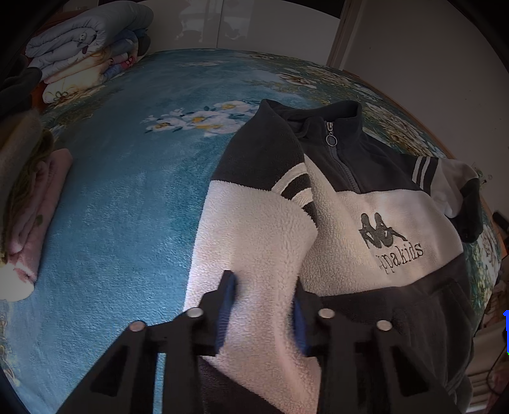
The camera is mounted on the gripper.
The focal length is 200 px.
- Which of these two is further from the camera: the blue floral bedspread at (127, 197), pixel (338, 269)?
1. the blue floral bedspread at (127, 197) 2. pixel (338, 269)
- 1
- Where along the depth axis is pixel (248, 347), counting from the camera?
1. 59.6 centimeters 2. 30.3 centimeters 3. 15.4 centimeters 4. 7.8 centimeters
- 4
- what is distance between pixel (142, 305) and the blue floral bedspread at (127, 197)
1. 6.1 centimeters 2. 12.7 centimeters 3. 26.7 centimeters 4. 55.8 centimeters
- 2
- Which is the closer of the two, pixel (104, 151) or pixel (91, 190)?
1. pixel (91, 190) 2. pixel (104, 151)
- 1
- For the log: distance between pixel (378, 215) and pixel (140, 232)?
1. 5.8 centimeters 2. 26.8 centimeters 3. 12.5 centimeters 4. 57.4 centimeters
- 2
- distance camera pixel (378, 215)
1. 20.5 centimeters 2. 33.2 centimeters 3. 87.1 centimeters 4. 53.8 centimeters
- 1
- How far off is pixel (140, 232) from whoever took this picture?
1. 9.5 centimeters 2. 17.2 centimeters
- 2
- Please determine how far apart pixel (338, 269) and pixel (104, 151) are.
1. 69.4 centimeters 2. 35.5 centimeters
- 2
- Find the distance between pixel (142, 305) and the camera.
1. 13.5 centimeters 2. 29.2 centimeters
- 1
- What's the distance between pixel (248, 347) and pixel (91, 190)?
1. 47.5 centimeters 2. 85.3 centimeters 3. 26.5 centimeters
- 3
